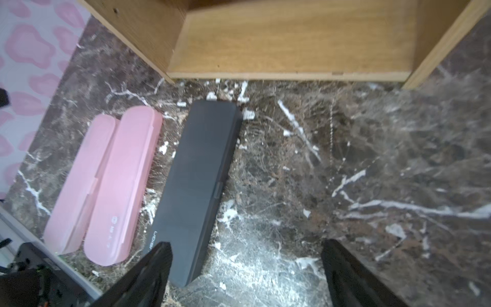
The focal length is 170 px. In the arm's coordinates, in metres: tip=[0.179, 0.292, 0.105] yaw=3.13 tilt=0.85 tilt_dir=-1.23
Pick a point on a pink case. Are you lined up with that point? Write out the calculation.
Pink case: at (120, 196)
Where the gripper would land if lowered vertically: (277, 235)
Error right in the image: about -0.215 m
Error up in the image: about 0.040 m
Image right, in the arm's axes = (cos(yaw), sin(yaw)) = (cos(3.13), sin(3.13)) = (-1.000, 0.012)
Image up, in the arm's axes = (-sin(yaw), cos(yaw)) = (-0.012, -1.000)
Move = error right * image right + error up * image up = -0.215 * (-1.000, 0.012) + 0.040 * (-0.012, -1.000) = (0.215, -0.043) m
New position = tip + move = (0.179, 0.292) + (0.215, -0.043) = (0.394, 0.249) m
Distance to move = sqrt(0.215^2 + (-0.043)^2) = 0.219 m
Lined up (within 0.02 m)? 0.219 >= 0.02, so no
